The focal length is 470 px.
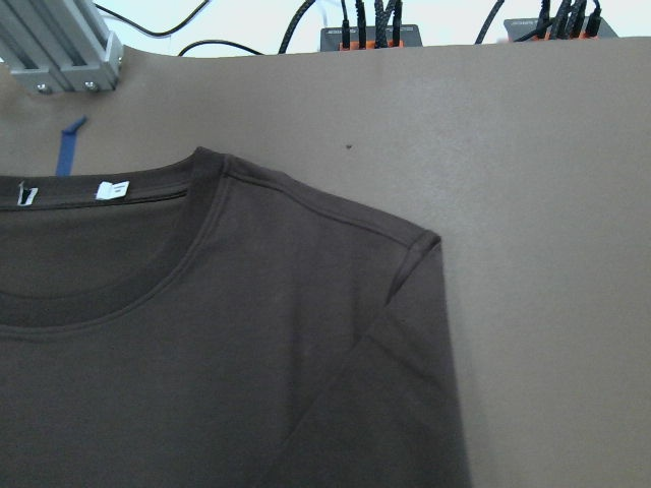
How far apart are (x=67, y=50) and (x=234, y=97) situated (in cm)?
10.5

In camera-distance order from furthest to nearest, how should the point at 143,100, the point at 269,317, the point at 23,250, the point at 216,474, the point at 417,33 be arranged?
1. the point at 417,33
2. the point at 143,100
3. the point at 23,250
4. the point at 269,317
5. the point at 216,474

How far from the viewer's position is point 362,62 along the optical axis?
0.332 m

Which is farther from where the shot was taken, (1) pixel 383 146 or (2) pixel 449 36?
(2) pixel 449 36

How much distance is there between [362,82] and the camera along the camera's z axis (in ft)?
1.065

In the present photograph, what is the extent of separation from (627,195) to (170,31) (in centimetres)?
44.5

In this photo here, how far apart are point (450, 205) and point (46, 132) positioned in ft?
0.888

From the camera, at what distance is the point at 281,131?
1.024ft

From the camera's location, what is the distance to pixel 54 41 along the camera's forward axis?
28.4 cm

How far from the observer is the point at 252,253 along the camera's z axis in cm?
27.8

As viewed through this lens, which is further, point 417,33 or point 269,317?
point 417,33

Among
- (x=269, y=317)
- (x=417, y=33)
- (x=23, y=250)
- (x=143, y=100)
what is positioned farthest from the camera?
(x=417, y=33)

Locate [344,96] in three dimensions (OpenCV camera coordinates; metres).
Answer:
(0.012, -0.100, 0.321)

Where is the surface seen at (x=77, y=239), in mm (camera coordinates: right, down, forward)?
(-151, -2, 285)

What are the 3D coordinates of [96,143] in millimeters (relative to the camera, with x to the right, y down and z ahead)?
(-153, -65, 311)

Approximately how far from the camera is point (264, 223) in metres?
0.285

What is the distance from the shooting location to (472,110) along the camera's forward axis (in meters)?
0.313

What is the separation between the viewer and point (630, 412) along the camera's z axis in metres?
0.238

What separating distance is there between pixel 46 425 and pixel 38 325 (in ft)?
0.181

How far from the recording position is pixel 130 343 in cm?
26.1

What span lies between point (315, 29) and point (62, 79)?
252mm

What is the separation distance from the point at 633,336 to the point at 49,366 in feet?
1.044

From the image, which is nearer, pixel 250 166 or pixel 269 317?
pixel 269 317
